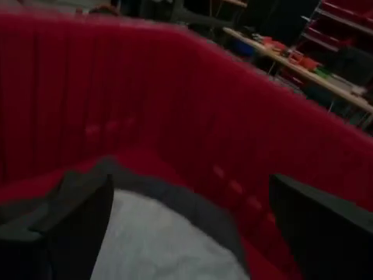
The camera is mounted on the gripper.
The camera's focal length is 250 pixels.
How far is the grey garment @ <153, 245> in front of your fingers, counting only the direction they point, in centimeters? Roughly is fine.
6 centimeters
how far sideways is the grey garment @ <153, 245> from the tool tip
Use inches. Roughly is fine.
left 1 inch
